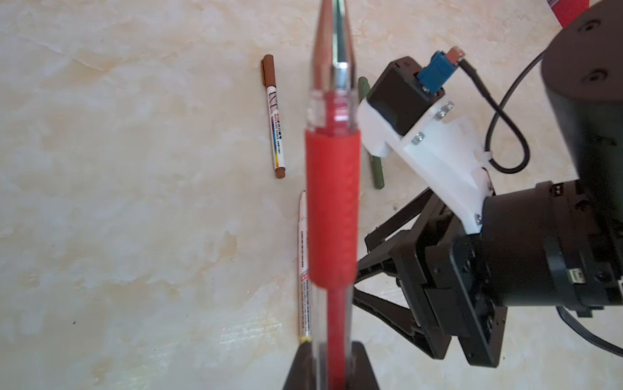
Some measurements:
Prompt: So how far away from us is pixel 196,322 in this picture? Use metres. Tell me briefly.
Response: The distance between the lens and pixel 196,322 is 0.271 metres.

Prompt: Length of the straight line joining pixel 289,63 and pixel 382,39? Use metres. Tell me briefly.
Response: distance from pixel 289,63 to pixel 382,39 is roughly 0.160 metres

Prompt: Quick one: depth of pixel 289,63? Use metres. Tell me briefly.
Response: Pixel 289,63 sits 0.392 metres from the camera.

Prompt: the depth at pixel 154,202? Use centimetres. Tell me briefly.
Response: Seen from the camera, pixel 154,202 lies at a depth of 29.2 centimetres.

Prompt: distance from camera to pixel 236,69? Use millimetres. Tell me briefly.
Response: The distance between the lens and pixel 236,69 is 366 millimetres.

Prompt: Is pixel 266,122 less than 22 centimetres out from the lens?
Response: No

